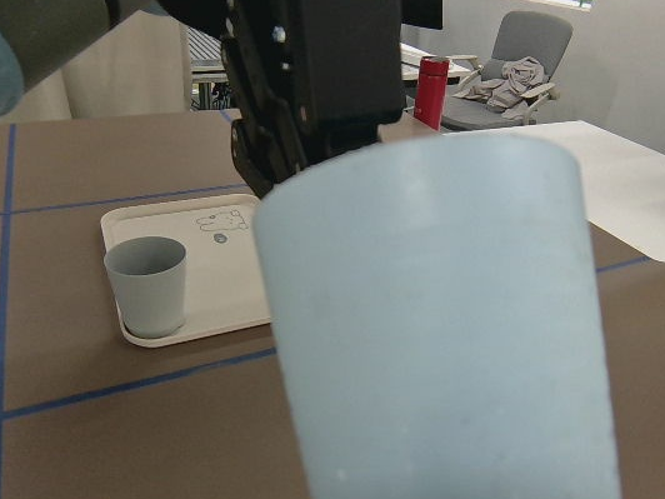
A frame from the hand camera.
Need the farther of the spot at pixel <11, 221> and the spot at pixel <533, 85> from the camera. The spot at pixel <533, 85>.
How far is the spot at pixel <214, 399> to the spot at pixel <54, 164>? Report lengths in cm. 62.6 cm.
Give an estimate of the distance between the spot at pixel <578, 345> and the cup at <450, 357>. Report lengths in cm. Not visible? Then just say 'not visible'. 3.2 cm.
